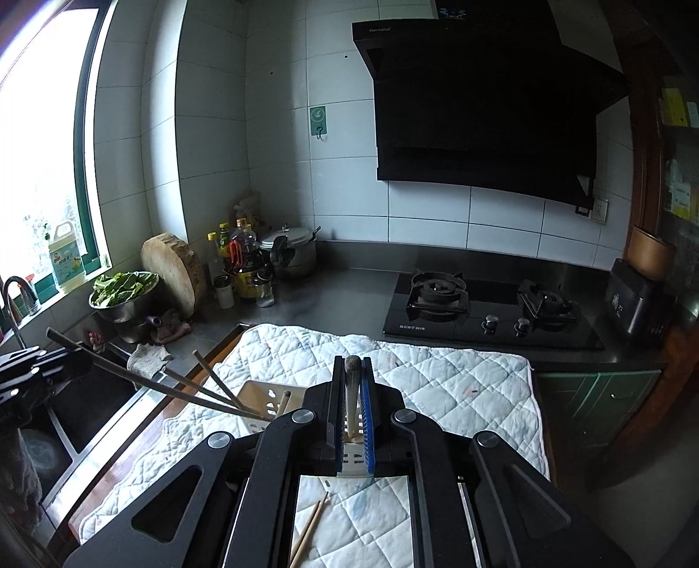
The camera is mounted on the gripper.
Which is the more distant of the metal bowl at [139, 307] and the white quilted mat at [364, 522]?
metal bowl
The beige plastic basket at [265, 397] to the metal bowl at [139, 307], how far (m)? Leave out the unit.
0.627
